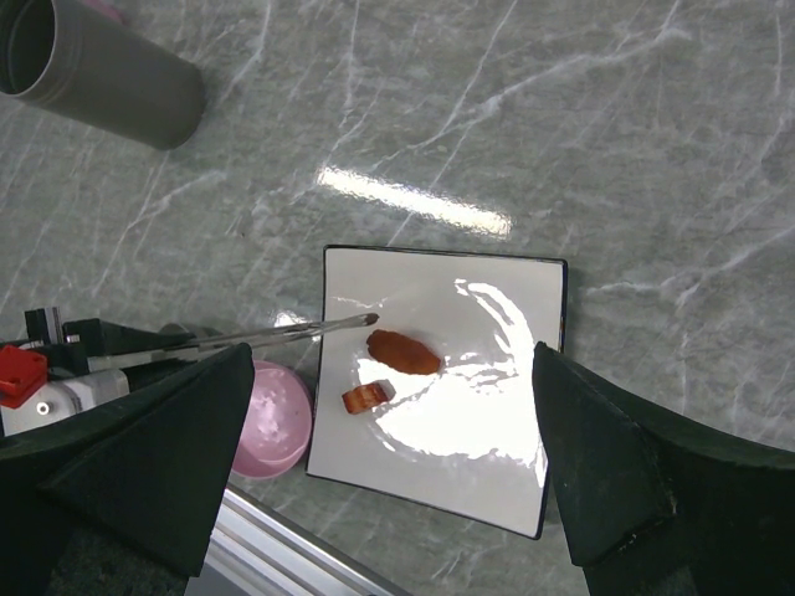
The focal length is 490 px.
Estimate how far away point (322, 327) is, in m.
0.44
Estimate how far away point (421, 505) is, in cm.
41.8
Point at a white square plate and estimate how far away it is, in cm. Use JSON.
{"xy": [454, 443], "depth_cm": 40.7}
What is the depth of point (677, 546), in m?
0.07
